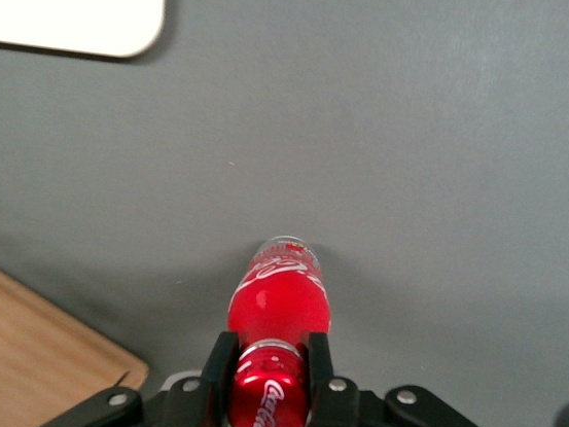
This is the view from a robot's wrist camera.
(1) 500 millimeters — is pixel (67, 372) closer than that to the camera? Answer yes or no.
Solution: Yes
(2) Is it more than 600 millimeters from the camera to pixel (520, 207)? Answer yes or no.
Solution: No
(3) I want to know how far pixel (369, 369) is from the camera.
Solution: 360 millimeters
(4) Judging by depth only, is pixel (72, 256) nearer to the viewer than pixel (254, 356)? Answer yes or no.
Solution: No
(5) Report the point-to-point distance between pixel (254, 356) and pixel (461, 47).
Solution: 298 millimeters
(6) How far away from the viewer does pixel (461, 47) sit?
Solution: 315 millimeters
(7) What's the distance to pixel (500, 171) from the camera position?
Solution: 330 millimeters
